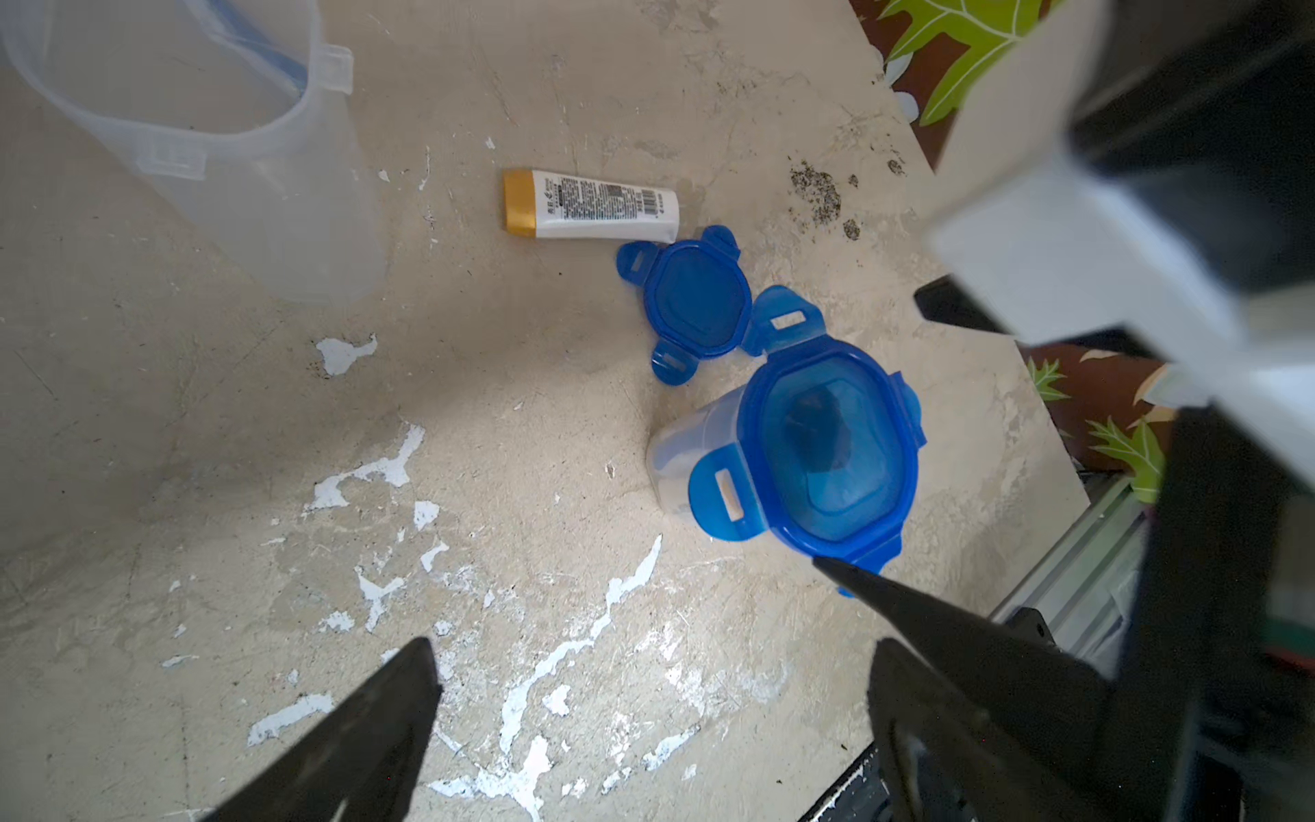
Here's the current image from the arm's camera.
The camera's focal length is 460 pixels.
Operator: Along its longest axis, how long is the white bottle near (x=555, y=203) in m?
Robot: ~0.116 metres
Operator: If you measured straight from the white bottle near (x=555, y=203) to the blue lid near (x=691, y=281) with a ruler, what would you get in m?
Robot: ~0.108 metres
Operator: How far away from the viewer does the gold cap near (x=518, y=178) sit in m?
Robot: ~0.295 metres
